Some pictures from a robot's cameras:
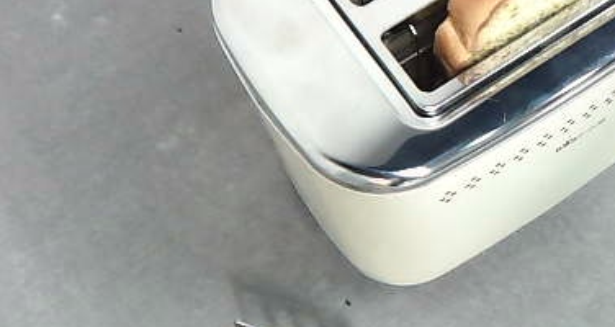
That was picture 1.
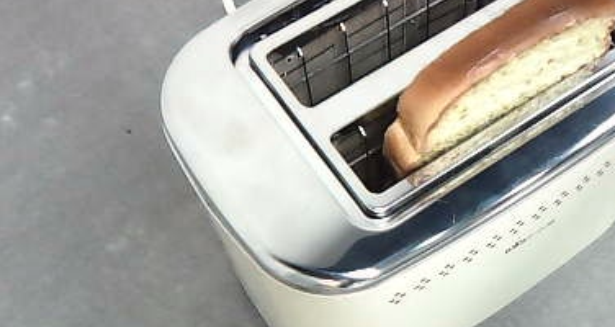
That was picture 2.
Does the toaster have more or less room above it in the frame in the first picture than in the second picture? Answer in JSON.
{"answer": "less"}
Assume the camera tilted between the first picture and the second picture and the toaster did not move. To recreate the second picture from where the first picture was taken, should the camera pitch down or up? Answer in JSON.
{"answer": "up"}
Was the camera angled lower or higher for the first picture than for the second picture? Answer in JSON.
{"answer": "lower"}
